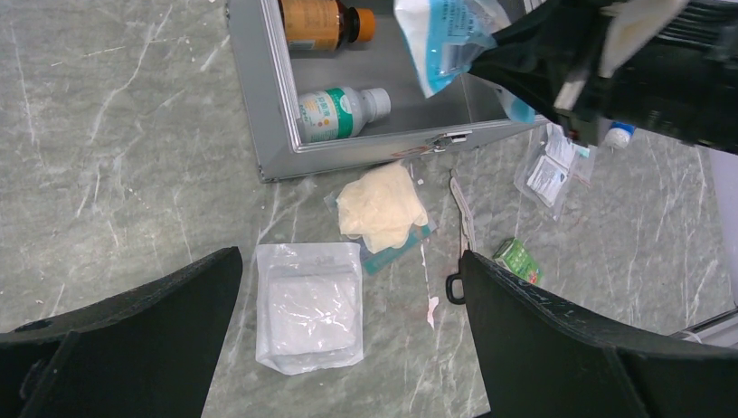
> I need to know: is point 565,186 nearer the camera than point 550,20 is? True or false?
false
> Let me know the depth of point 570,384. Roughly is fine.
71 mm.
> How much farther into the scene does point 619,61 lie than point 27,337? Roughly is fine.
The gap is 91 mm.
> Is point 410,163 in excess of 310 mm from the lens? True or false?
true
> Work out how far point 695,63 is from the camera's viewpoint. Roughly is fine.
About 154 mm from the camera.
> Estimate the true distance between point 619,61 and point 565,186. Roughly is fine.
Somewhere around 383 mm.
